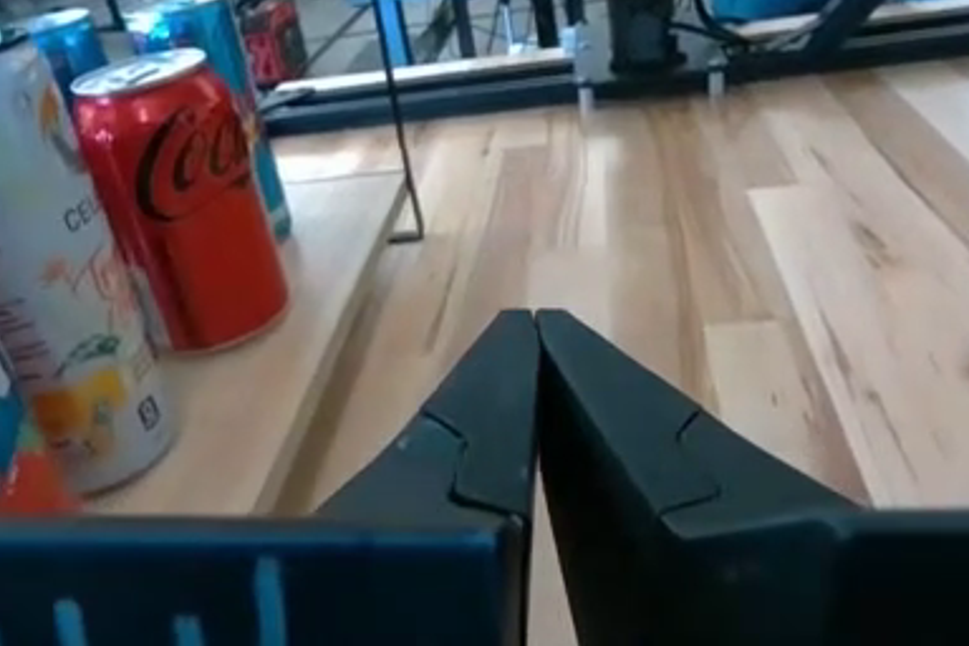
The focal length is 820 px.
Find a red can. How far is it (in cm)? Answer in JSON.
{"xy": [157, 112], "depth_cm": 31.3}
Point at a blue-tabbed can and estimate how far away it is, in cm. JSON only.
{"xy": [61, 31], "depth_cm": 40.5}
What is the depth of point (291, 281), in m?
0.409
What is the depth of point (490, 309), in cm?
43.9
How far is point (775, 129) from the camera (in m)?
0.589
